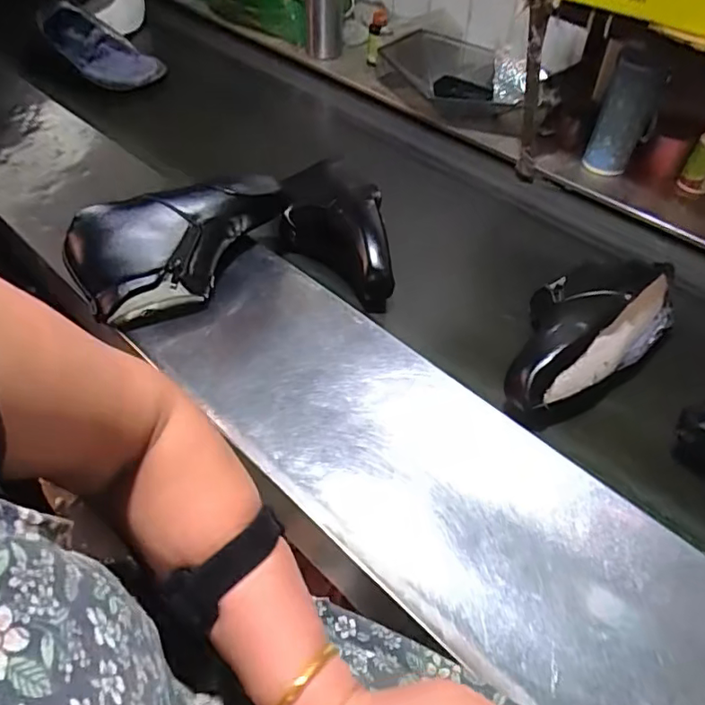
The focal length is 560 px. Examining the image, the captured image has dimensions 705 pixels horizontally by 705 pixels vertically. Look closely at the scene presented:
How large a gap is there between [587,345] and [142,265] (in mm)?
512

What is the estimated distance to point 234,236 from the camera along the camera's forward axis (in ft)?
2.35

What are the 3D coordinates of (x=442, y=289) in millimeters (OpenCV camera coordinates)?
(134, -94, 838)

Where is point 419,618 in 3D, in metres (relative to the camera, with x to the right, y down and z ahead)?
(0.056, 0.225, 0.475)

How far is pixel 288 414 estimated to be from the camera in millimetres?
602

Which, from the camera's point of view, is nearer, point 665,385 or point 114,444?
point 114,444

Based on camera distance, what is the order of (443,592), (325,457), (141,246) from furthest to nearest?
(141,246) → (325,457) → (443,592)

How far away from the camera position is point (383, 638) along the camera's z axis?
424 millimetres

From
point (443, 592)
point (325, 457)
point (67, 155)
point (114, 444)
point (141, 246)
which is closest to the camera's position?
point (114, 444)

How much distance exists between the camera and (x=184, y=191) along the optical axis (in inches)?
26.66

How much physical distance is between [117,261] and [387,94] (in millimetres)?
718

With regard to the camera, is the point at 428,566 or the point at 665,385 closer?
the point at 428,566

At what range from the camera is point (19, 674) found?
6.94 inches

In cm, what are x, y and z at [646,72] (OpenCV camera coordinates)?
(43.8, -41.8, 83.9)

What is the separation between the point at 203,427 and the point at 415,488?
0.872 ft

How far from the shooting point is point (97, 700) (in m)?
0.20

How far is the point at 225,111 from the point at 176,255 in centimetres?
44.9

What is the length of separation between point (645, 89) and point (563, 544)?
725 mm

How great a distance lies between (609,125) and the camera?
0.92 metres

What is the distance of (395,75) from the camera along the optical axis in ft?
3.67

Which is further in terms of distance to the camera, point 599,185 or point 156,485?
point 599,185

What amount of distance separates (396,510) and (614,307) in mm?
347

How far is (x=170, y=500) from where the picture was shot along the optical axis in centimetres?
32.4
